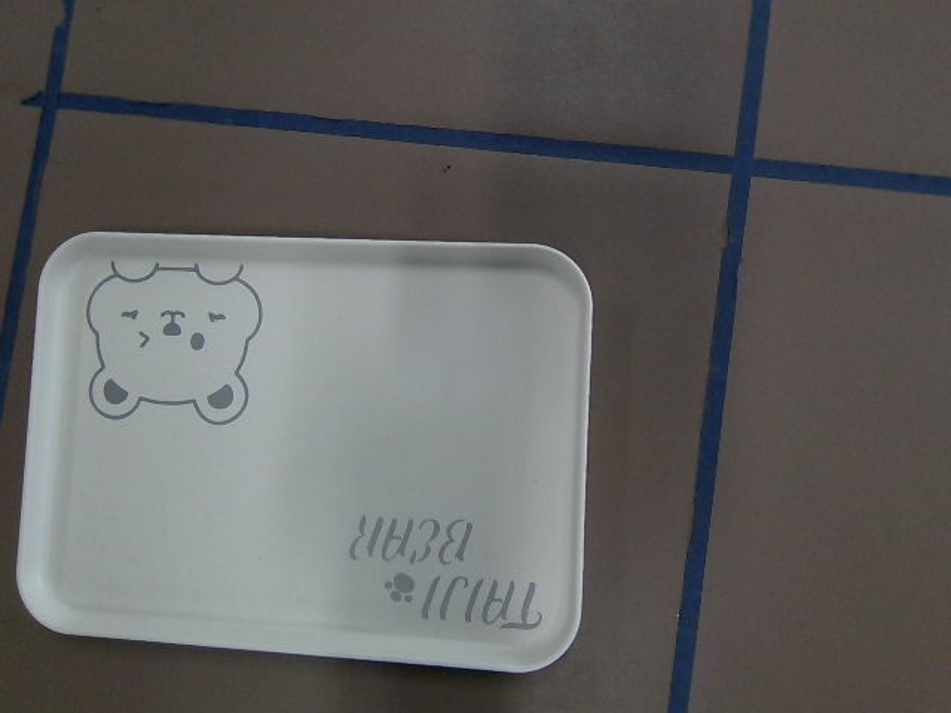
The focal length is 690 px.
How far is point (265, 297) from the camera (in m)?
0.388
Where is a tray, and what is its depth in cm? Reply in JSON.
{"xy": [305, 444], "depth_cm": 38.1}
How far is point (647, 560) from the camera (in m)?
0.363
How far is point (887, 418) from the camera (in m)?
0.359
